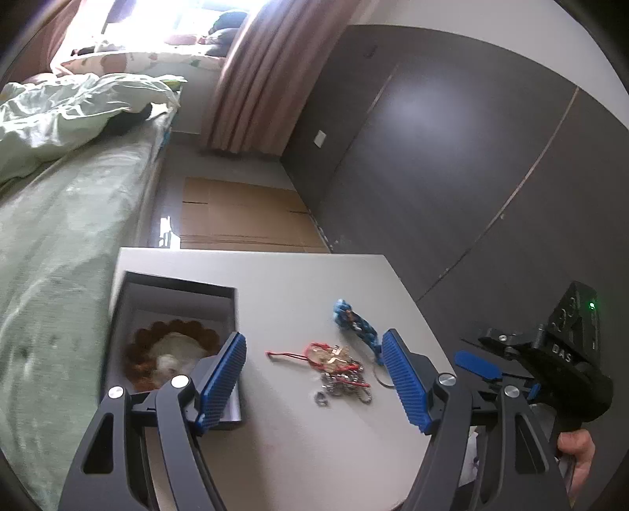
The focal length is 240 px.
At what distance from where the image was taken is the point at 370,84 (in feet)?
2.89

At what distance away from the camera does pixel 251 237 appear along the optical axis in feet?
3.32

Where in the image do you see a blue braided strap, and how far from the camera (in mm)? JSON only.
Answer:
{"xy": [354, 322], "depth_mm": 289}

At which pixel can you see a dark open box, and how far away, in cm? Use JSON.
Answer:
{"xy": [172, 314], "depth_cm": 20.3}

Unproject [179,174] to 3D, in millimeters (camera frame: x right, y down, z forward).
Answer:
(-731, -512, 1084)

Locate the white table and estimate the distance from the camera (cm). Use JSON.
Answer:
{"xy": [298, 283], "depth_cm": 32.1}

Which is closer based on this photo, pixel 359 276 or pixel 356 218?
pixel 359 276

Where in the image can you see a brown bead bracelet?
[172, 334]

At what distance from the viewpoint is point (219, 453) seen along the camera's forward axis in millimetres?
145

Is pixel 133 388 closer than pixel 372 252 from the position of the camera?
Yes

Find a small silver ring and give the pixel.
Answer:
(320, 398)

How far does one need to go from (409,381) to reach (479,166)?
0.74 metres

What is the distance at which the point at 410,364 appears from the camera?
0.278ft

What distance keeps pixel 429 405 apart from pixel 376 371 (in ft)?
0.74

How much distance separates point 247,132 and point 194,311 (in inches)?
58.13

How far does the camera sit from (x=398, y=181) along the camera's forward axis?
0.82 metres

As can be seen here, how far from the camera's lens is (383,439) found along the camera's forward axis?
0.21 meters

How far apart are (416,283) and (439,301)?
10.7cm

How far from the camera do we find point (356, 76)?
3.097 feet

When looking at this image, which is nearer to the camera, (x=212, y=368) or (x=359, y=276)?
(x=212, y=368)

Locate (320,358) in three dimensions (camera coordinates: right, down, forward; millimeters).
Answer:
(6, 99, 256)

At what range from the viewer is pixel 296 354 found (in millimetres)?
244

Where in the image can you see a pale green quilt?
[59,219]
